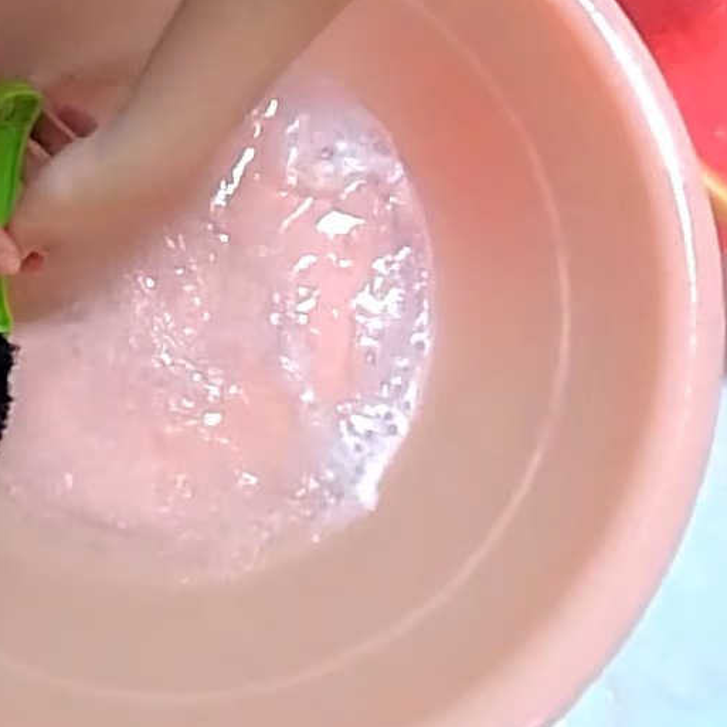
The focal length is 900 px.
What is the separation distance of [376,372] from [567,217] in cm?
15.6

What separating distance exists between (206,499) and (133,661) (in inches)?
4.15

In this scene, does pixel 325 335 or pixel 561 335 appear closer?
pixel 561 335

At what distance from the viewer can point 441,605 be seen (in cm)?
46.3

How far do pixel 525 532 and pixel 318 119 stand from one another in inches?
10.47

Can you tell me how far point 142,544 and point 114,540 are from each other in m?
0.02

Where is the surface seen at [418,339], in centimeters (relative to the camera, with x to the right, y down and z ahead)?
(3.0, -1.8, 58.1)

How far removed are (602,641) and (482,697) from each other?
0.176 feet

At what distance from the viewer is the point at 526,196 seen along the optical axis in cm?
50.9

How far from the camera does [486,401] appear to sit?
0.52 meters

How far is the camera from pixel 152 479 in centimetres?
54.5

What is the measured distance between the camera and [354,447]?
1.871 ft

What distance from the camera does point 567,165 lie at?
472 mm

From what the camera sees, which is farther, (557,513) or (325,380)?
(325,380)

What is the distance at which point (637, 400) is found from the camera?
0.45 m

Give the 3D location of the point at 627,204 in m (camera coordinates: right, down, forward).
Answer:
(0.118, -0.077, 0.451)

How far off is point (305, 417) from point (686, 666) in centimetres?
26.5

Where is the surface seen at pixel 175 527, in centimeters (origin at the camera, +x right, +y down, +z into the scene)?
(-11.3, 9.4, 54.4)

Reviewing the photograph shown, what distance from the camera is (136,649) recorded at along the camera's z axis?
481mm

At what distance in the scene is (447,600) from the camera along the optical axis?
46.6 centimetres
